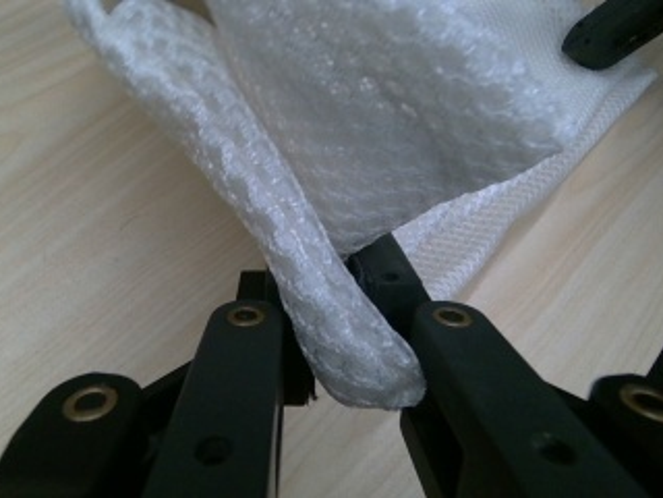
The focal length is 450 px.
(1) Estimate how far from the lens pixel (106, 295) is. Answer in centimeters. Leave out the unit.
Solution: 15.5
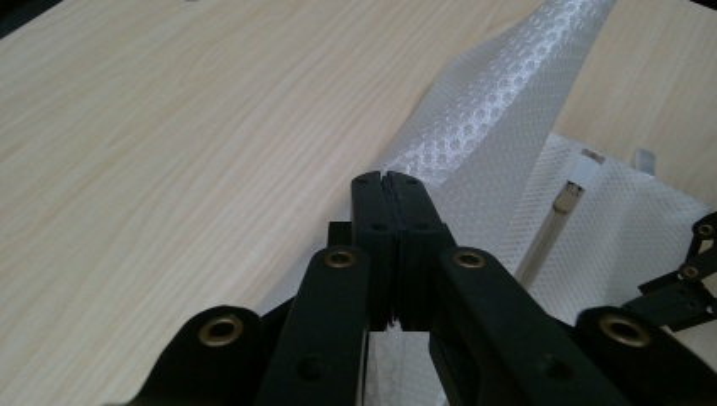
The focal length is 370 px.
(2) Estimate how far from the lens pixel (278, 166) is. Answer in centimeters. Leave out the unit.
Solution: 26.3
